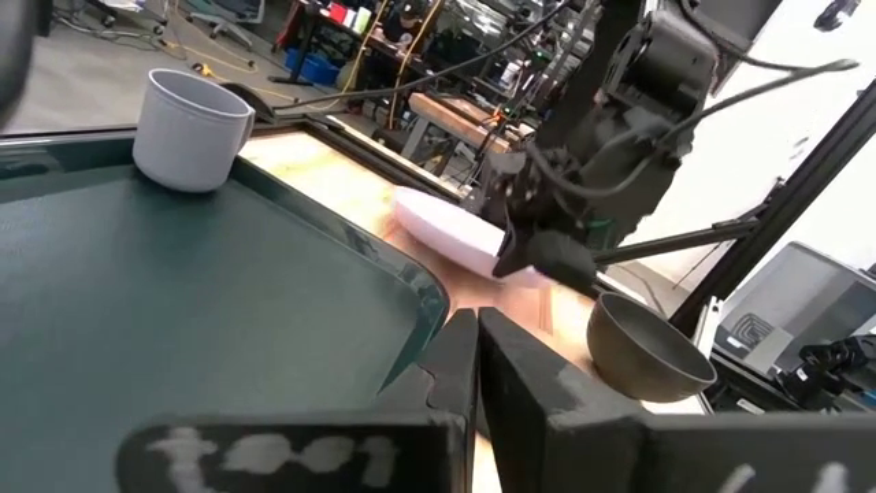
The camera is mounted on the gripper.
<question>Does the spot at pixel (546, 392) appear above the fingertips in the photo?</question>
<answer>no</answer>
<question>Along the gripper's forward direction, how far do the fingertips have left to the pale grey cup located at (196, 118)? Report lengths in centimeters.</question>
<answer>32.0 cm</answer>
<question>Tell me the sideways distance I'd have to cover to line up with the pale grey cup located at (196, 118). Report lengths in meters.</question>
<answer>0.235 m to the left</answer>
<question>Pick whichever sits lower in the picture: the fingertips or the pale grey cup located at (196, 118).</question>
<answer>the fingertips</answer>
